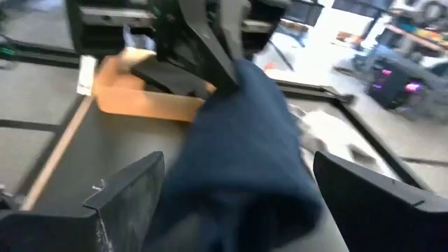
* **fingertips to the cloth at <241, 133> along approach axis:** 3 cm
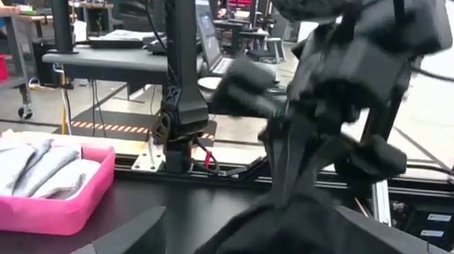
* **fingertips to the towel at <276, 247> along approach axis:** 13 cm
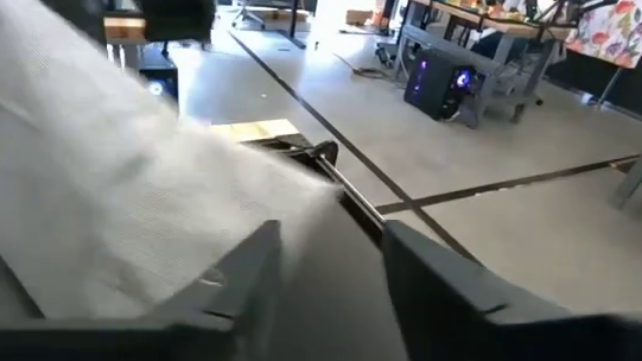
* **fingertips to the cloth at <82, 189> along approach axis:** 3 cm
